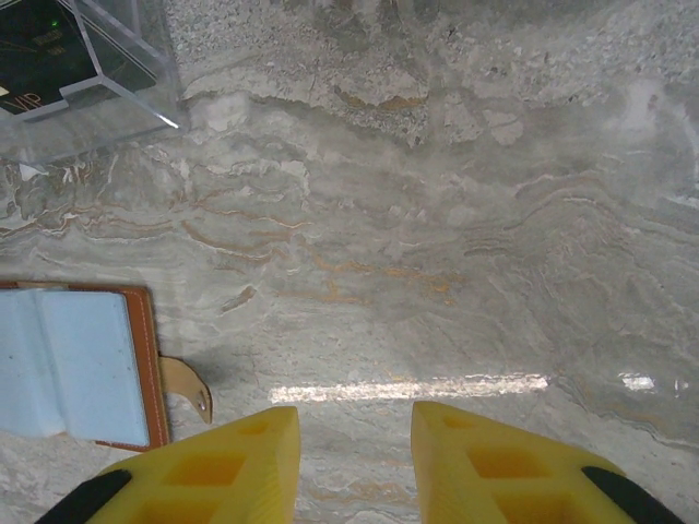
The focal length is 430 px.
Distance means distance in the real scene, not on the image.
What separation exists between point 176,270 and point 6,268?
131 mm

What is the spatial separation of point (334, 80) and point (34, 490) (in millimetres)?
353

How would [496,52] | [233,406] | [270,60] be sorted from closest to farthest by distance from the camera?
[496,52]
[270,60]
[233,406]

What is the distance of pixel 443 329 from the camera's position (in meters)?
0.191

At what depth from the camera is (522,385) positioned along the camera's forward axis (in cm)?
18.6

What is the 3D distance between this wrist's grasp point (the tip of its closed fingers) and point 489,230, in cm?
11.2

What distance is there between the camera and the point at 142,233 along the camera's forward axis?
23.0cm

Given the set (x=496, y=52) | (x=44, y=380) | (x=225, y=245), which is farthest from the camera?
(x=44, y=380)

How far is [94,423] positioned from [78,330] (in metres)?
0.059

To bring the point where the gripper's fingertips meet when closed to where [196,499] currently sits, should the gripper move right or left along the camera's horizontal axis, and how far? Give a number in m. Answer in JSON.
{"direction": "left", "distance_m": 0.022}

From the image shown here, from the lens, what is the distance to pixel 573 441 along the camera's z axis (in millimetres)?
185

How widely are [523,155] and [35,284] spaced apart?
285 millimetres

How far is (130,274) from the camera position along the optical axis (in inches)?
9.40

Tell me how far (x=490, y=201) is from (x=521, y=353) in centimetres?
6.7

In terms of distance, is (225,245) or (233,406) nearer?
(225,245)

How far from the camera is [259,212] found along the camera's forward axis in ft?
0.678

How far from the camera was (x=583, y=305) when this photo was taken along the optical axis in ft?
0.564

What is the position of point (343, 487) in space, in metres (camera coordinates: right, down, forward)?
(-0.004, 0.120, 0.226)

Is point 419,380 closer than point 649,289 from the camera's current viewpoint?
No

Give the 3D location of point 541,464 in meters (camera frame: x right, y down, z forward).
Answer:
(0.029, 0.031, 0.065)

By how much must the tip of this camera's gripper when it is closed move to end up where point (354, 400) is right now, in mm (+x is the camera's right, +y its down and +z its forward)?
(1, 33, 119)

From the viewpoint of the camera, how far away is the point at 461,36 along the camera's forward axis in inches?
6.49

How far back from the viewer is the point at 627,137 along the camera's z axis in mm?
155

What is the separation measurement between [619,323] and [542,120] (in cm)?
8.6

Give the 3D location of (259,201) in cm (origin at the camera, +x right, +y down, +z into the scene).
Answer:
(-4.4, -2.9, 20.5)

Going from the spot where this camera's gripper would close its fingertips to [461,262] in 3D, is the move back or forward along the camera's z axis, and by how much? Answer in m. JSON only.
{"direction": "forward", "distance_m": 0.090}

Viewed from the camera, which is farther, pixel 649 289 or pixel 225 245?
pixel 225 245
